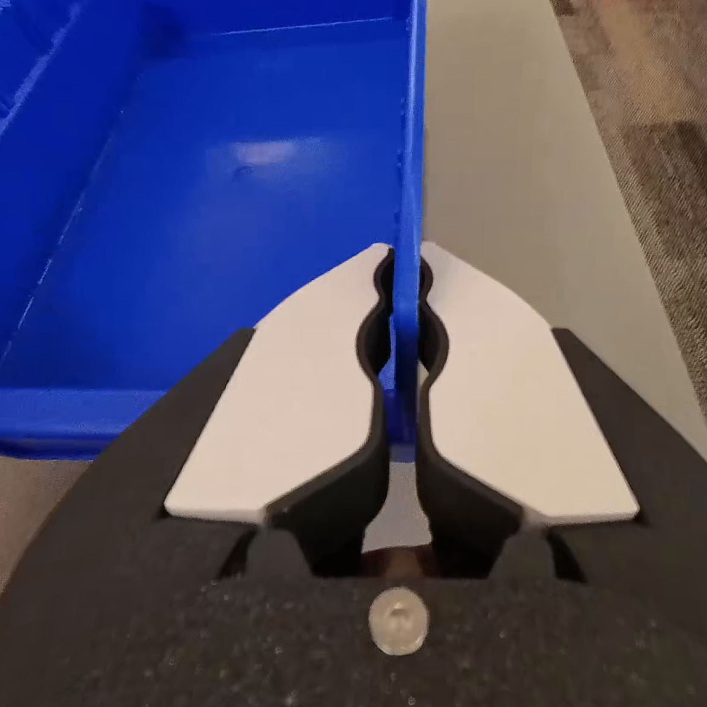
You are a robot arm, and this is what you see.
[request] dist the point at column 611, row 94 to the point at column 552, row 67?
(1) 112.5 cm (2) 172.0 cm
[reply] 1
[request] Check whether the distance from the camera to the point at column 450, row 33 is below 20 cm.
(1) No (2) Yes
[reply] 1
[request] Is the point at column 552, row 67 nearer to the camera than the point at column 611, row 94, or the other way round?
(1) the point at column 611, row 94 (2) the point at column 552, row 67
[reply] 2
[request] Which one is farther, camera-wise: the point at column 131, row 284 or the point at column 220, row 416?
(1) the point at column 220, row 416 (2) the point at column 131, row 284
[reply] 2
